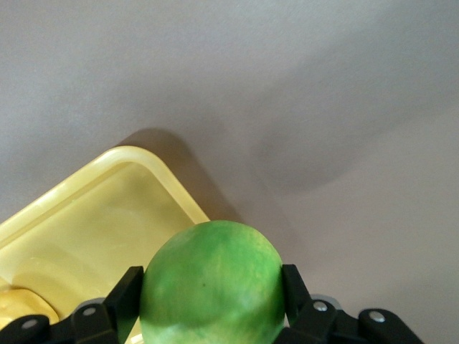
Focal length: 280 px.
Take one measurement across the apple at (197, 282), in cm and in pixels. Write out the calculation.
Physical span ≈ 7.0 cm
Edges: (143, 282), (282, 282)
Span in the image = 282 - 143 = 139 px
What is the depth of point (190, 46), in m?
0.225
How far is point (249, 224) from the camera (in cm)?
29.9
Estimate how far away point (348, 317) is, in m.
0.109
